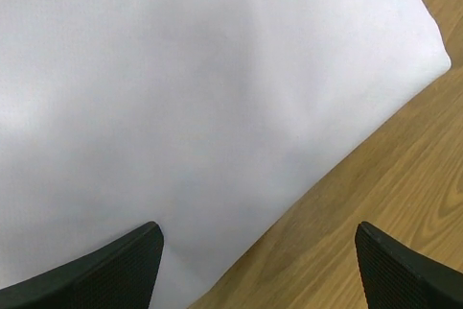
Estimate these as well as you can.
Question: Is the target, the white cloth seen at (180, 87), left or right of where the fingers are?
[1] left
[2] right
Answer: [1]

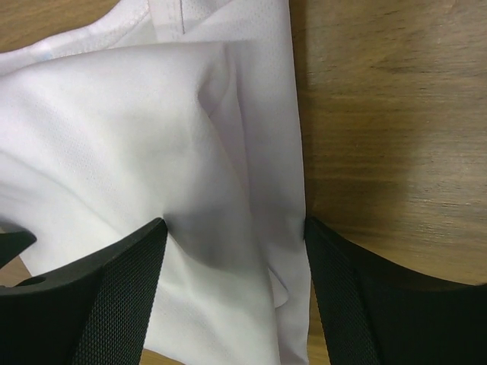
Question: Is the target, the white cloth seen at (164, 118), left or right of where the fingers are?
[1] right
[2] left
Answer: [2]

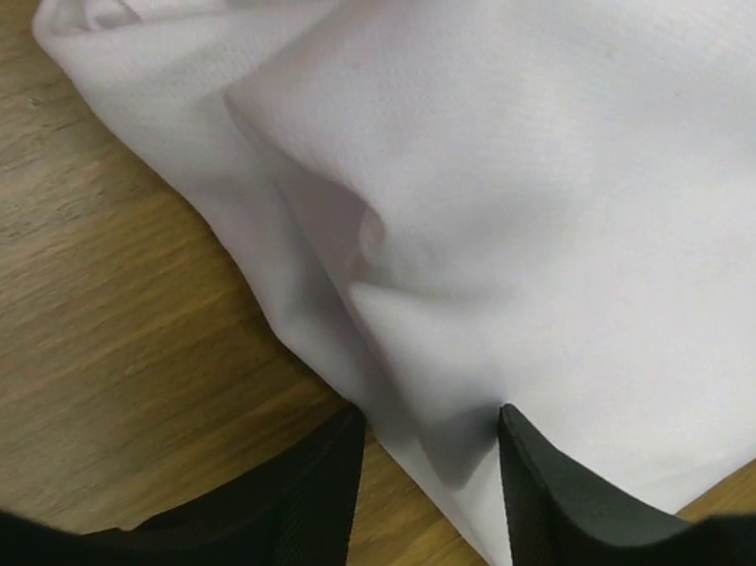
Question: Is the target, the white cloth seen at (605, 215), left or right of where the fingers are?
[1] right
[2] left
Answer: [1]

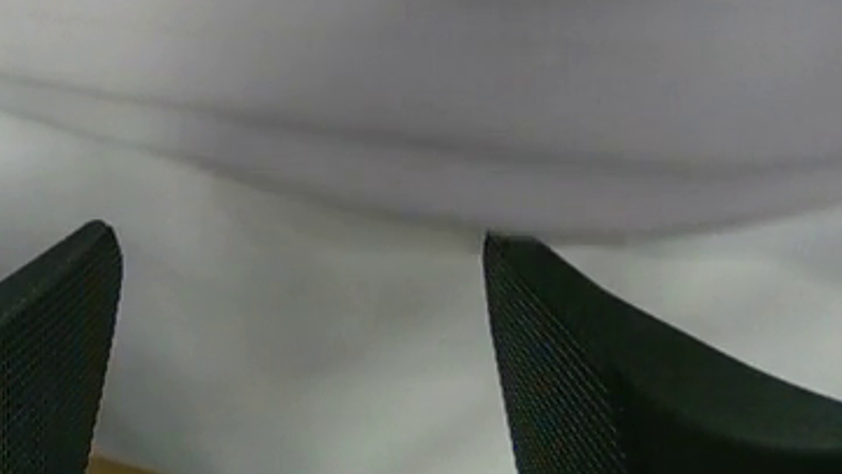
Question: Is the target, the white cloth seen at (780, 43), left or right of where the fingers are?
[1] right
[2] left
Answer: [1]

